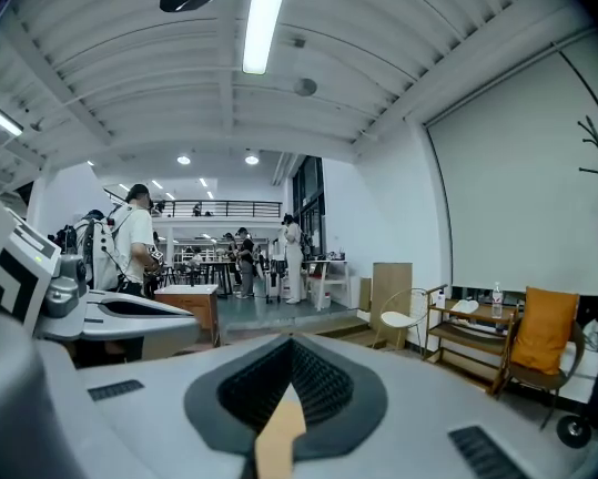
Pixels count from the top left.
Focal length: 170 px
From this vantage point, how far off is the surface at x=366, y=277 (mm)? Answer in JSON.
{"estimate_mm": 2405}
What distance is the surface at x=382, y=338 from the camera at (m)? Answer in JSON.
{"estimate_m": 1.745}
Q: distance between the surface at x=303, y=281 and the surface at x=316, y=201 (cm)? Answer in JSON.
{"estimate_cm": 266.4}
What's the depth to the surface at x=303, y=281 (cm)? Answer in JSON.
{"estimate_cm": 328.5}
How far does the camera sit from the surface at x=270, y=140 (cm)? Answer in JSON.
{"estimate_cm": 213.5}
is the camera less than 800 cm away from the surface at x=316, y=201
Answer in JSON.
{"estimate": true}
